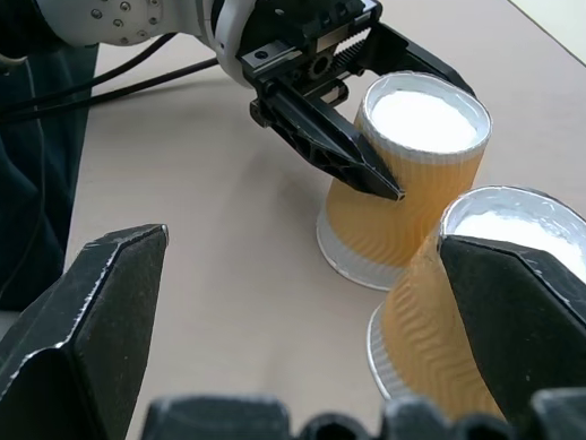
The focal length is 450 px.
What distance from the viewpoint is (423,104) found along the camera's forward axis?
0.625 feet

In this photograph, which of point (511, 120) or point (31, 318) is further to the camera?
point (511, 120)

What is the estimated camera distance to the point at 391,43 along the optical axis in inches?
8.99

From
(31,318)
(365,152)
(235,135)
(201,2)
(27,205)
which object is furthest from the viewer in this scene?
(27,205)

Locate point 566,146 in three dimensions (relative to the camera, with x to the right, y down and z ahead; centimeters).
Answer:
(18.0, -4.8, 30.1)

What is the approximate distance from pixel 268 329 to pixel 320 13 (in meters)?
0.15

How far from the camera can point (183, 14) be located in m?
0.24

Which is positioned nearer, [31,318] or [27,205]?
[31,318]

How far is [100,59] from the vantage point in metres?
0.33

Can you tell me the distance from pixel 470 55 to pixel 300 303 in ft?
0.91

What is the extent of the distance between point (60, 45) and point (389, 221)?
0.721 ft

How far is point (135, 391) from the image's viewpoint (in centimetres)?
7.5

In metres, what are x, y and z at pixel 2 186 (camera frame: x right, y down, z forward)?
(-0.406, -0.047, 0.603)

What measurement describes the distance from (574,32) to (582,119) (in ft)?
0.44

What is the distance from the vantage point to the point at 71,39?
0.25 metres

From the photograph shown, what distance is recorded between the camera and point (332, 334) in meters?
0.21

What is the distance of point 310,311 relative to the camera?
21.4cm

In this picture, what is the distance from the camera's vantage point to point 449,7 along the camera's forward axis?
17.03 inches

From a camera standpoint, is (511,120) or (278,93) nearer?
(278,93)

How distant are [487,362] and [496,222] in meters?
0.07

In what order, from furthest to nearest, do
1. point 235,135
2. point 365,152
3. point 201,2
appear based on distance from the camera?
point 235,135, point 201,2, point 365,152

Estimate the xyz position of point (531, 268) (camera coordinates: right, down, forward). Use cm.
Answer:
(3.9, 0.8, 7.5)

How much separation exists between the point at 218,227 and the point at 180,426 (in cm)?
19.9
